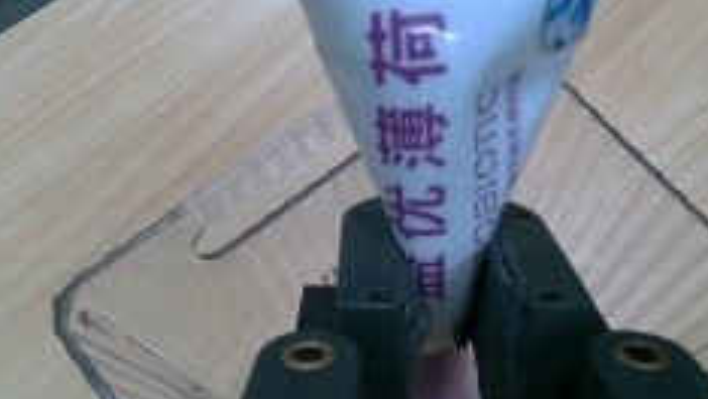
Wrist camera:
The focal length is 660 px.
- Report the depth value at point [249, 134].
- About 10.7 inches
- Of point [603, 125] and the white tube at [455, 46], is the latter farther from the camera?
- Nope
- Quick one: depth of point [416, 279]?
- About 3.6 inches
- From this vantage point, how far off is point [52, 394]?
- About 8.9 inches
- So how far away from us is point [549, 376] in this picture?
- About 3.1 inches
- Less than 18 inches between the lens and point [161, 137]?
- Yep
